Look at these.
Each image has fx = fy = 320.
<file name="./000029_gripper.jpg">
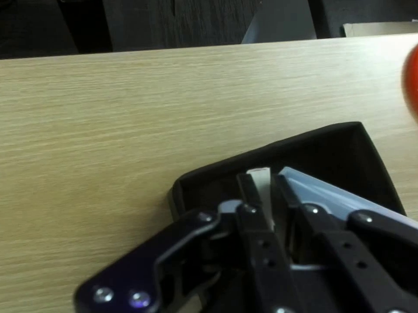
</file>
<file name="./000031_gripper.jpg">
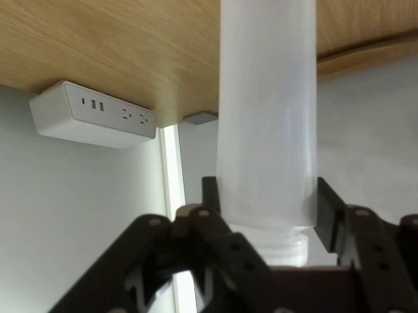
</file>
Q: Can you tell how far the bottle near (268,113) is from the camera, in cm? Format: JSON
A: {"result_cm": 14.5}
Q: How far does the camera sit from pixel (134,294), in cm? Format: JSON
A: {"result_cm": 9.2}
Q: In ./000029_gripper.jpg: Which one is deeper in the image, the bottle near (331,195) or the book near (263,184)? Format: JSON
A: {"result": "bottle"}
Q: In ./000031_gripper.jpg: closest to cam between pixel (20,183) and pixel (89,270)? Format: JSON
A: {"result": "pixel (89,270)"}
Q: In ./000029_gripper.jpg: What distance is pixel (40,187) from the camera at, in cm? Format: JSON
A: {"result_cm": 27.2}
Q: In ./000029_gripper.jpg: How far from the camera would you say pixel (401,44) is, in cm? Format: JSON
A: {"result_cm": 36.8}
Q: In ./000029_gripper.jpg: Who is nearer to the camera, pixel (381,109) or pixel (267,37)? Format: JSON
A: {"result": "pixel (381,109)"}
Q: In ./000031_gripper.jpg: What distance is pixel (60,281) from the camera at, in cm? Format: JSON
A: {"result_cm": 49.7}
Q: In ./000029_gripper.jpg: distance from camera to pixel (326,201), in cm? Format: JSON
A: {"result_cm": 22.8}
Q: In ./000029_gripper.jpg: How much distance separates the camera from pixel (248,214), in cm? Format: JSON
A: {"result_cm": 12.4}
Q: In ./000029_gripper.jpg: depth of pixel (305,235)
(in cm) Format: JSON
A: {"result_cm": 11.9}
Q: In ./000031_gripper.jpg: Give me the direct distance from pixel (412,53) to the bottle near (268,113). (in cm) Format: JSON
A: {"result_cm": 39.9}
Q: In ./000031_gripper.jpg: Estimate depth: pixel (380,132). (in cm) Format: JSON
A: {"result_cm": 51.9}
